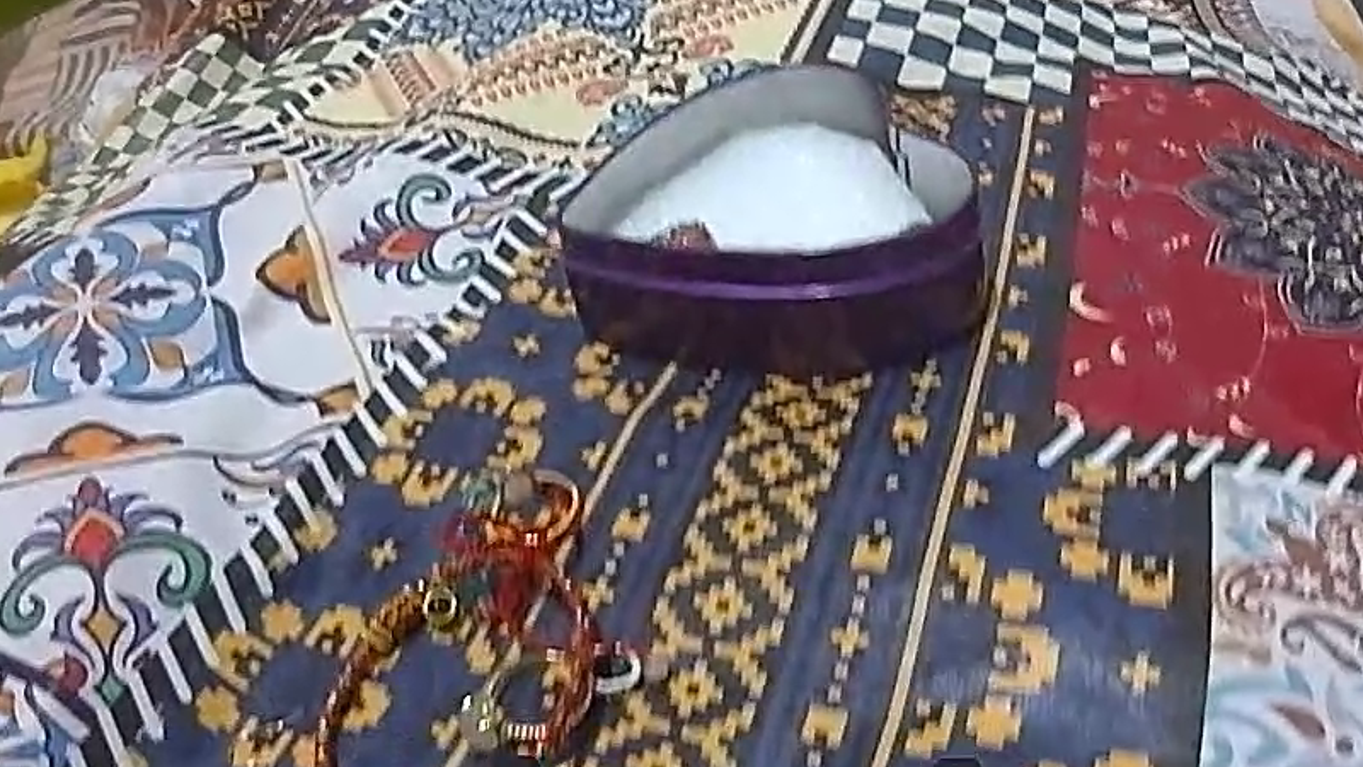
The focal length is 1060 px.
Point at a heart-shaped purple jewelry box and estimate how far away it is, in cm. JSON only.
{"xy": [864, 307], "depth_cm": 22.7}
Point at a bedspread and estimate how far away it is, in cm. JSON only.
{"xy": [1263, 546], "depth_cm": 18.3}
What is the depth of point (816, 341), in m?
0.234
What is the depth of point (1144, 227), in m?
0.260
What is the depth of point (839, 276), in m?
0.223
